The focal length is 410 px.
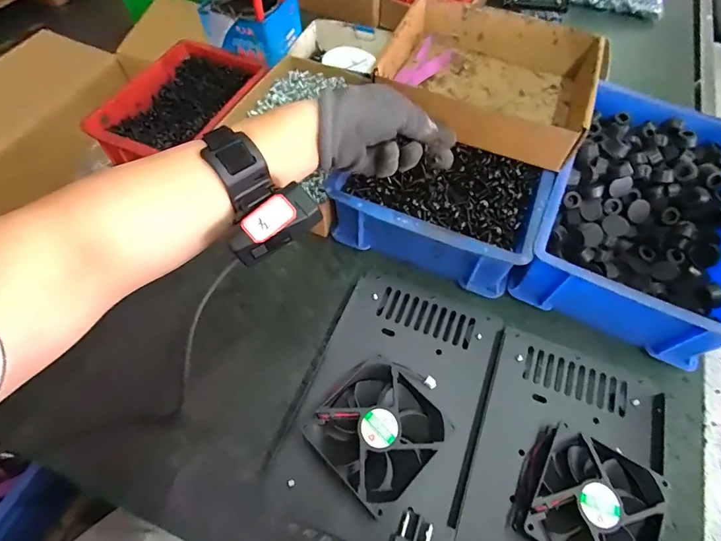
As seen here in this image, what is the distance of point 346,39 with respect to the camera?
629 millimetres

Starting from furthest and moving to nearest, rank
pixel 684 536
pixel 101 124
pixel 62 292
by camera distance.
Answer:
pixel 101 124
pixel 684 536
pixel 62 292

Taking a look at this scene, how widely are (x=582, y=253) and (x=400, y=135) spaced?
22.4cm

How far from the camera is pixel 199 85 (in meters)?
0.544

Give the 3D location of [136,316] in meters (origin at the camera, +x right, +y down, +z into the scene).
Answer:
(-0.220, 0.046, 0.414)

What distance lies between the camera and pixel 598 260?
1.354ft

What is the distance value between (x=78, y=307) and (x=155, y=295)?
0.151 m

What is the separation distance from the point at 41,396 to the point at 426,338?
1.148 ft

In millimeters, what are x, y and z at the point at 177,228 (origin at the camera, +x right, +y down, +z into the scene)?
(-125, -29, 286)

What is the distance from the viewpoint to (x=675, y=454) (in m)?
0.358

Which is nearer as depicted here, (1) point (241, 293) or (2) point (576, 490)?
(2) point (576, 490)

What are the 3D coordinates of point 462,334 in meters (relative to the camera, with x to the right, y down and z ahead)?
(0.101, 0.063, 0.393)

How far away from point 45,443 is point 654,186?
0.641 metres

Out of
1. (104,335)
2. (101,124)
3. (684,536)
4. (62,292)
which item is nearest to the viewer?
(62,292)

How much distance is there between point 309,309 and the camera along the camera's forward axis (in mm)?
424

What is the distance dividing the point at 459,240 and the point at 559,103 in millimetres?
240

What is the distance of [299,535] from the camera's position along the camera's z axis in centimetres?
30.8

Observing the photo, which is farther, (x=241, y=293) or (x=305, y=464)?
(x=241, y=293)

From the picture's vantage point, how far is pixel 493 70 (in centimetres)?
49.7

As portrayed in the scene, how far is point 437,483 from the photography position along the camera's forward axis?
1.043 ft

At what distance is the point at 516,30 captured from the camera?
482 millimetres

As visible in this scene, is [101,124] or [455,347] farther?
[101,124]

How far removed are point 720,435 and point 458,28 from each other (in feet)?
1.745
